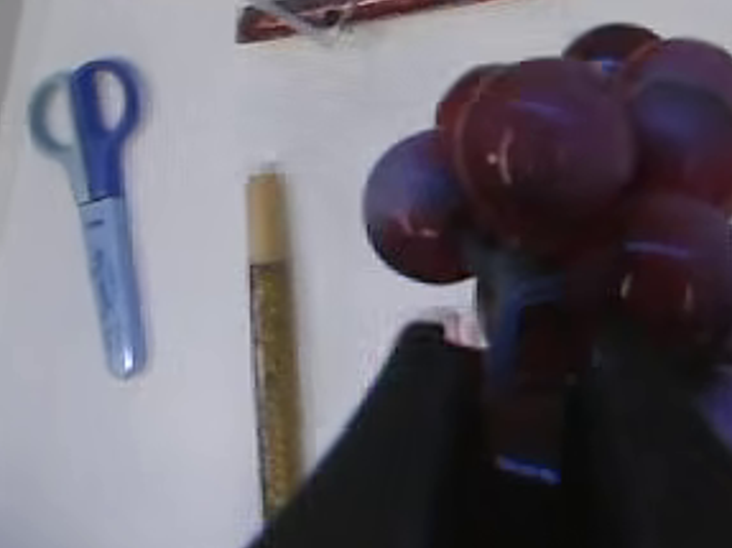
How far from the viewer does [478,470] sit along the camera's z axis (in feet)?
0.345

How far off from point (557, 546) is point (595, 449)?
10 millimetres

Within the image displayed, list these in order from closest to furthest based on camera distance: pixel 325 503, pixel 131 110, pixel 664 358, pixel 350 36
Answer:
pixel 325 503, pixel 664 358, pixel 350 36, pixel 131 110

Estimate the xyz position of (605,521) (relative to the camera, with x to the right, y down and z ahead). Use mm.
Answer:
(18, 18, 94)

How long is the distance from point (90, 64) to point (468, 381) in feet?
1.403

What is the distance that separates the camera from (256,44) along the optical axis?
476 mm

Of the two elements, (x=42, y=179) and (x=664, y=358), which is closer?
(x=664, y=358)

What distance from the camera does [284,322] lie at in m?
0.470

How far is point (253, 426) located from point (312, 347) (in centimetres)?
3.9

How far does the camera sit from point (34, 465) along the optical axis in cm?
53.9

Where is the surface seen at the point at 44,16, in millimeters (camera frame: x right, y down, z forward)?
(-131, -106, 525)

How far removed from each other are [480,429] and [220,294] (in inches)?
15.35

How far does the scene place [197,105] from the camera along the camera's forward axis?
1.611ft

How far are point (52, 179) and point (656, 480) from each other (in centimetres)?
46.5

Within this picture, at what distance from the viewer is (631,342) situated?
11.2cm

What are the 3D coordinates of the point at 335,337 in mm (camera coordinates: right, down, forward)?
(-11, 23, 468)

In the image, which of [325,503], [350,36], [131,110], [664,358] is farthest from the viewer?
[131,110]

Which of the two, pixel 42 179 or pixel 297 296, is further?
pixel 42 179

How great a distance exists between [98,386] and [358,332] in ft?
0.390

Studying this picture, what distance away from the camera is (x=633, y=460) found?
9.2 centimetres

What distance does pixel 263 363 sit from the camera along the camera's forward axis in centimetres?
46.9

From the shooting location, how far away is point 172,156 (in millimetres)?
498
